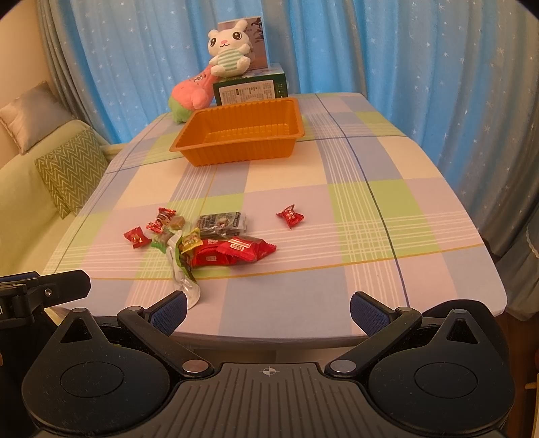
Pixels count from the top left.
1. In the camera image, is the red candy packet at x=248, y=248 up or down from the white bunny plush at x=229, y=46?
down
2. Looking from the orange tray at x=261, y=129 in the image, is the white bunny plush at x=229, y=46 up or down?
up
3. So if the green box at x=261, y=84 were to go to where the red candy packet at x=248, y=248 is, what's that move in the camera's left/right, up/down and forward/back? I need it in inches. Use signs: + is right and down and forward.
[0, 17, -12]
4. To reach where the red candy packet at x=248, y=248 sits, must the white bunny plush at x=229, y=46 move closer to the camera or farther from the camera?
closer
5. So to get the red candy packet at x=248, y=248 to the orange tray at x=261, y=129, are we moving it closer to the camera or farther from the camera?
farther
